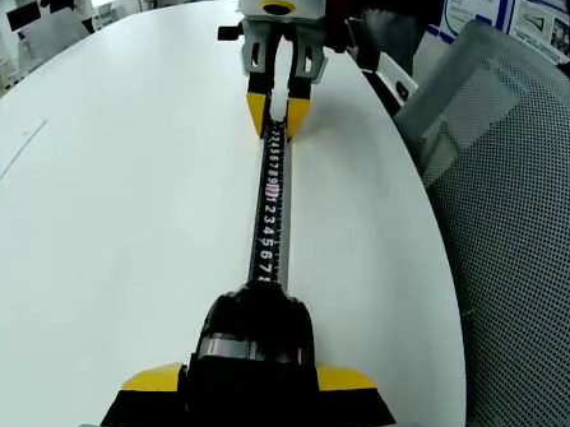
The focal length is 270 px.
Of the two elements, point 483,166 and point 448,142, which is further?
point 448,142

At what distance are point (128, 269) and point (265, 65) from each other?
22.8 centimetres

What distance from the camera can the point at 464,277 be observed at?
0.209 meters

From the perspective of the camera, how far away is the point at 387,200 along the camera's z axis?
242 millimetres

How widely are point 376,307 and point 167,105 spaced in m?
0.356

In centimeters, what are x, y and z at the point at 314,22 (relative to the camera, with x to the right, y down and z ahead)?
(3.3, -18.7, 21.7)

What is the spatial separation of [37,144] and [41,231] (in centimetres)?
22.5

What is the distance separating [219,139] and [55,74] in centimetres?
79.4

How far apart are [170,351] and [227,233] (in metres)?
0.099

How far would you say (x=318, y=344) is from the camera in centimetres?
16.0

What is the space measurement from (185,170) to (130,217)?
0.071 meters

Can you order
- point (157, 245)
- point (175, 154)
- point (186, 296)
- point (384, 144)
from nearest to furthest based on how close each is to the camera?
point (186, 296) < point (157, 245) < point (175, 154) < point (384, 144)

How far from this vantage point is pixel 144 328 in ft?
0.511

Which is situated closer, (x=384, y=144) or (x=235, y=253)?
(x=235, y=253)

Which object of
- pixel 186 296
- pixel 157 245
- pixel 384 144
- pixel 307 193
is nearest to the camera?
pixel 186 296

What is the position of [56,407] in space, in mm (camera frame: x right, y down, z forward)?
(-162, 138, 103)

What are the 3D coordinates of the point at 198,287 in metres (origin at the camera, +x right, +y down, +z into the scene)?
(-0.061, 0.052, 0.179)

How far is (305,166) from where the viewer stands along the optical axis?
0.262m

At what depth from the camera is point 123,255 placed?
18.9 cm

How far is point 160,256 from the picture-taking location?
7.53 inches

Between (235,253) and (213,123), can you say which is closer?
(235,253)

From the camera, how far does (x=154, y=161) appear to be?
25.9cm

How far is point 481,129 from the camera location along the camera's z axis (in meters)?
0.223
